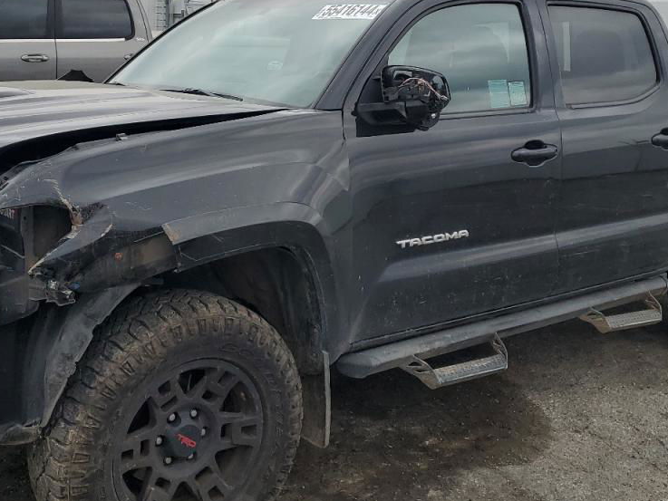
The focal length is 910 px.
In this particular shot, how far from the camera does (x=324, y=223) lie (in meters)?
3.09

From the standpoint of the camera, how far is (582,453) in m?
3.94

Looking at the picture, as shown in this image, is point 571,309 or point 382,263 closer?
point 382,263

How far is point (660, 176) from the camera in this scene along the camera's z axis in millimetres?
4431

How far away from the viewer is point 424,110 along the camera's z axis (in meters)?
3.26

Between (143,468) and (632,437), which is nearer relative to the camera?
(143,468)

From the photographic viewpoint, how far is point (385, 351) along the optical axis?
348 cm

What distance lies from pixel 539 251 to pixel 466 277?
0.45 metres

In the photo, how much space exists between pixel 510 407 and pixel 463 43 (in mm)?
1715

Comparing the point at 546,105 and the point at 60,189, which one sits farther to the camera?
the point at 546,105

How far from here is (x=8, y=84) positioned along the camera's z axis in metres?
3.84

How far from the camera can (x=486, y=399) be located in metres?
4.44

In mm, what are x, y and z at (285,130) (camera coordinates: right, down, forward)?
(-167, -407, 3083)

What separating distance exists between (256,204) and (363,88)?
72cm

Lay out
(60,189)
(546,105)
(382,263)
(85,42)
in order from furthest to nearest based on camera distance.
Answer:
(85,42)
(546,105)
(382,263)
(60,189)

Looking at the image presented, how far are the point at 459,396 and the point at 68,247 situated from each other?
2.48 metres

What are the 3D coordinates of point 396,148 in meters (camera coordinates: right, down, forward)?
(0.23, -0.38, 3.37)

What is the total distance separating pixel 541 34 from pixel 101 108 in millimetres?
2006

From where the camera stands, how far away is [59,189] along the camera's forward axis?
2524 mm

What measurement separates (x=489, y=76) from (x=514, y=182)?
0.47m

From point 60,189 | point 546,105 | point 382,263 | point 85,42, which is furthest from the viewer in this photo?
point 85,42

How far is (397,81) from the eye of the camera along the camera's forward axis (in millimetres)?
3298

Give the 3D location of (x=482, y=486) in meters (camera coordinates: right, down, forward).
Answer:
(0.57, 0.90, 3.61)
